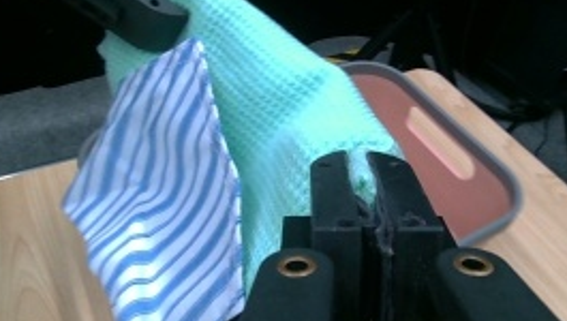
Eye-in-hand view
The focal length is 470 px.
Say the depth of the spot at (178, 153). approx. 0.14 metres
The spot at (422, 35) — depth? approx. 1.49 metres
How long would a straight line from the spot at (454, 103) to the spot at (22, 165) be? approx. 1.17 metres
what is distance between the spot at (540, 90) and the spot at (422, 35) approx. 0.43 metres
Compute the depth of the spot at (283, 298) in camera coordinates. approx. 0.06 metres
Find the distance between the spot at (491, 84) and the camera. approx. 1.62 metres
